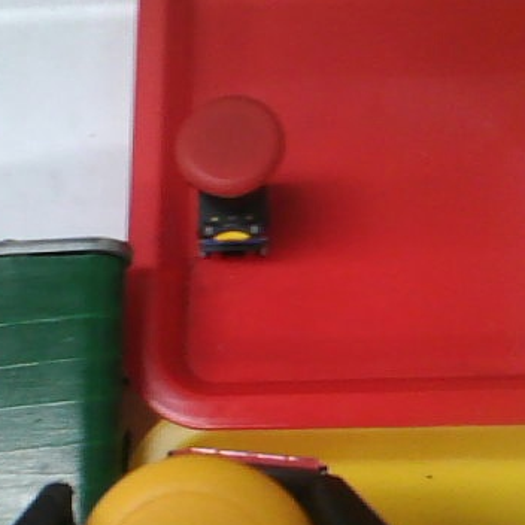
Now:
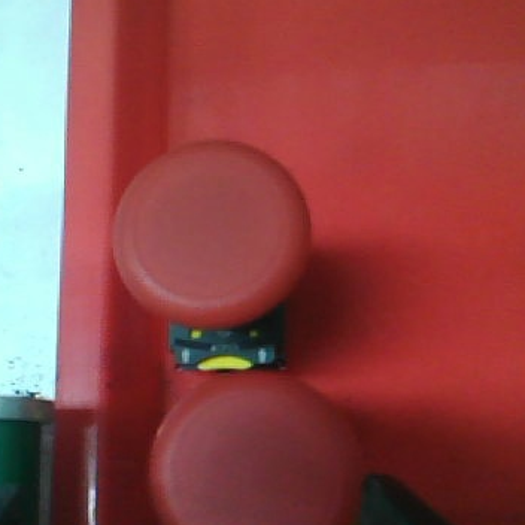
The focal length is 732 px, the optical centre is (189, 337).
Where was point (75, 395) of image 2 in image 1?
[140, 261]
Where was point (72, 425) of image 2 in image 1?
[139, 277]
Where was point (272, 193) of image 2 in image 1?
[263, 122]
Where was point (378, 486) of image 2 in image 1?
on the gripper
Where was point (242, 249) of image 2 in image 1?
[247, 151]
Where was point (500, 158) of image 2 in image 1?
[405, 128]
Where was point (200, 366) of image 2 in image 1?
[216, 238]
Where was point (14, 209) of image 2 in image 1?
[87, 161]
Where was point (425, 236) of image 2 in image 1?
[358, 176]
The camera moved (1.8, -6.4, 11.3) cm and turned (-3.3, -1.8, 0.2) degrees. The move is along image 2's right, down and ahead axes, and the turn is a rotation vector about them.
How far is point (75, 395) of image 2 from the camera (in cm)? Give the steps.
Match in image 1: (140, 261)
Lens distortion: small
Without the rotation = (140, 261) rotated by (3.3, 1.8, -0.2) degrees = (162, 218)
Disparity in y = 218 - 395 = -177 px
Pixels from centre = 218 - 337 = -119 px
Depth = (focal length * move down - pixels from centre * move ahead) / disparity = (732 * (-6.4) - (-119) * 11.3) / (-177) = (-4684.8 - (-1344.7)) / (-177) = -3340.1 / (-177) = 18.9 cm
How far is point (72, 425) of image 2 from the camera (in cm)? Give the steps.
Match in image 1: (139, 277)
Lens distortion: small
Without the rotation = (139, 277) rotated by (3.3, 1.8, -0.2) degrees = (162, 235)
Disparity in y = 235 - 425 = -190 px
Pixels from centre = 235 - 337 = -102 px
Depth = (focal length * move down - pixels from centre * move ahead) / disparity = (732 * (-6.4) - (-102) * 11.3) / (-190) = (-4684.8 - (-1152.6)) / (-190) = -3532.2 / (-190) = 18.6 cm
